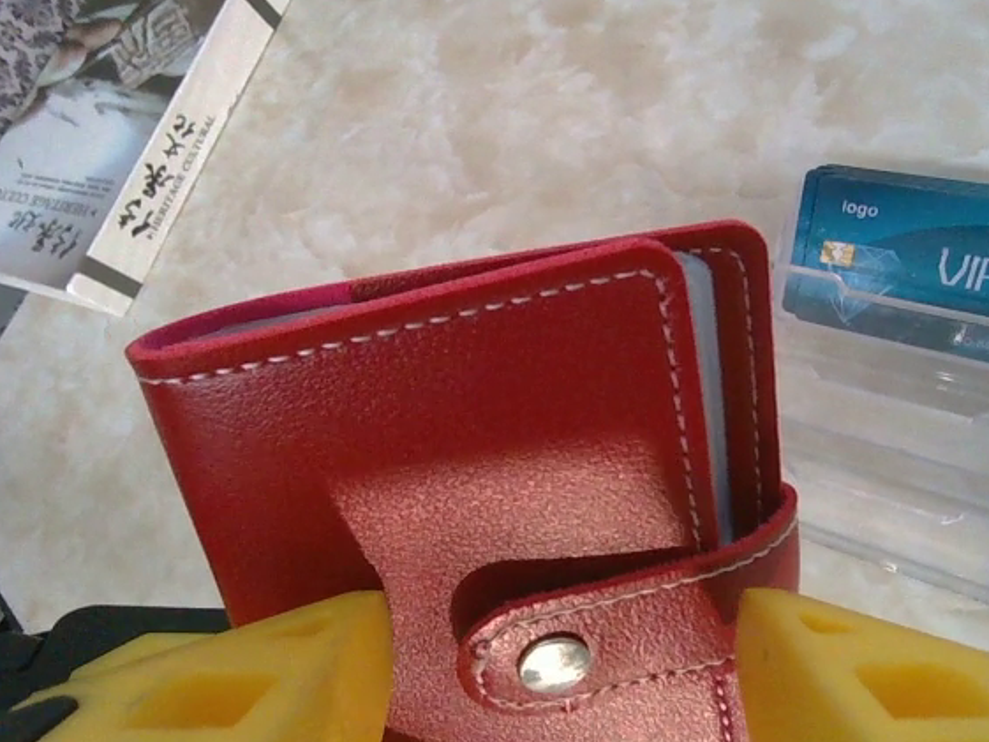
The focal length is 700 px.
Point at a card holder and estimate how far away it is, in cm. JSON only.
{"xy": [459, 443], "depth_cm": 8.4}
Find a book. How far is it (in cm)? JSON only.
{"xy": [141, 163], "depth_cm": 44.7}
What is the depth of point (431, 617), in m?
0.092
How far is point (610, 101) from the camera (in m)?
0.376
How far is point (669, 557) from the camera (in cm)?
9.1
